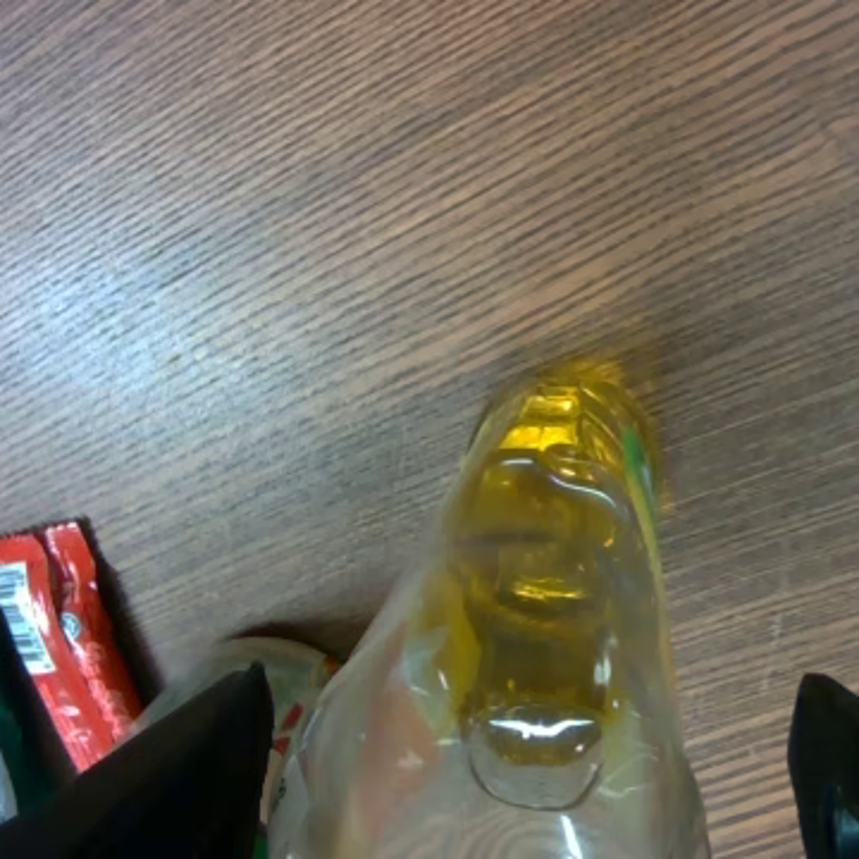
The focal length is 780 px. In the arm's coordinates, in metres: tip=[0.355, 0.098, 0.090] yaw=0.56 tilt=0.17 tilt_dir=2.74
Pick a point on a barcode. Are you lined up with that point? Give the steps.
Barcode: at (3, 576)
Where the gripper would land: (572, 454)
Gap right in the picture ≈ -0.159 m
Gap up in the picture ≈ -0.041 m
Picture right, in the arm's axes = (cos(yaw), sin(yaw)) = (cos(0.56), sin(0.56)) = (0.847, 0.531)
Picture up, in the arm's axes = (-sin(yaw), cos(yaw)) = (-0.531, 0.847)
Move = gap right · picture right + gap up · picture up = -0.159 · (0.847, 0.531) + (-0.041) · (-0.531, 0.847) = (-0.113, -0.119) m
Target = tip + move = (0.355, 0.098) + (-0.113, -0.119) = (0.242, -0.021) m
Distance to move = √((-0.113)² + (-0.119)²) = 0.164 m
Lined up (within 0.02 m)? 0.164 ≥ 0.02, so no
